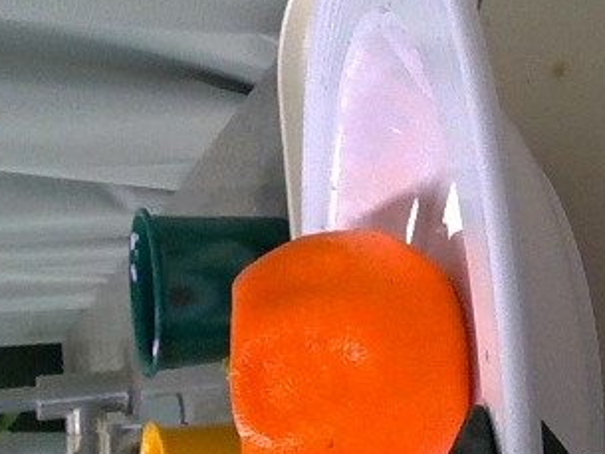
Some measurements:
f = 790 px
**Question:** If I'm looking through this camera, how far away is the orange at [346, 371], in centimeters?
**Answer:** 15.9 cm

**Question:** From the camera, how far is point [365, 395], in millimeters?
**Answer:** 158 mm

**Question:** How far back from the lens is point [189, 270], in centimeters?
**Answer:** 34.3 cm

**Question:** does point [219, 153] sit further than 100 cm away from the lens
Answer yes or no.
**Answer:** No

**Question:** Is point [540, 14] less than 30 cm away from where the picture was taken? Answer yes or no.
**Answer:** Yes

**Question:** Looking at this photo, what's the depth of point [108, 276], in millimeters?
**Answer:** 1023 mm

